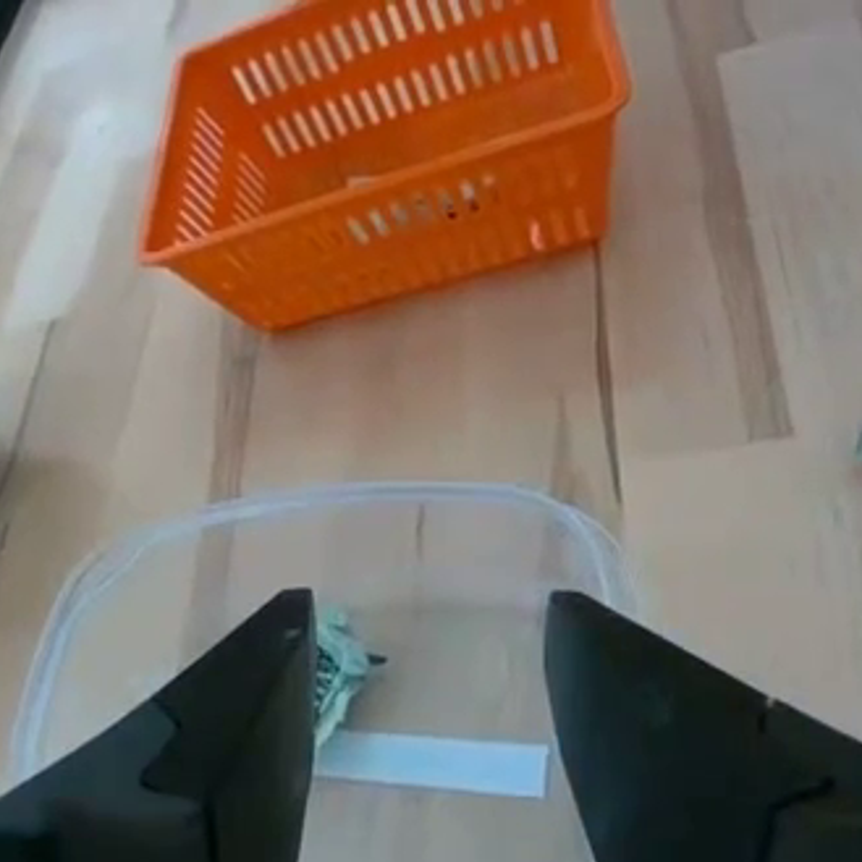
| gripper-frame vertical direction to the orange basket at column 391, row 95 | up |
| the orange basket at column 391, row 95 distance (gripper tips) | 27 cm |
